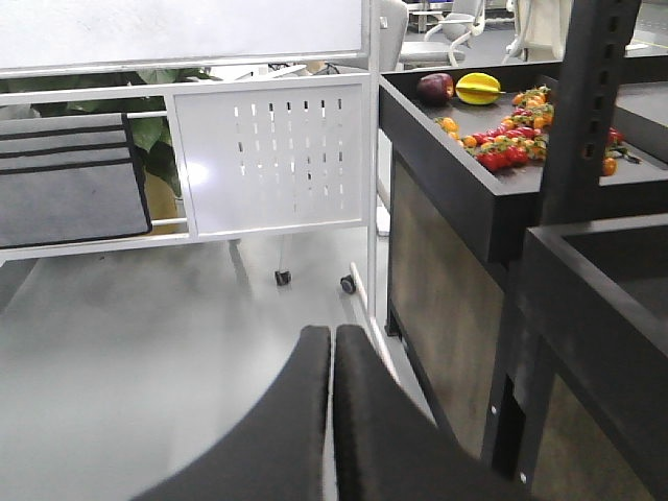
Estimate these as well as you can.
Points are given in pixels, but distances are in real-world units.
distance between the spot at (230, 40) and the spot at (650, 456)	1.028 metres
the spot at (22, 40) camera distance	1.048 metres
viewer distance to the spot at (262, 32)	1.111 metres
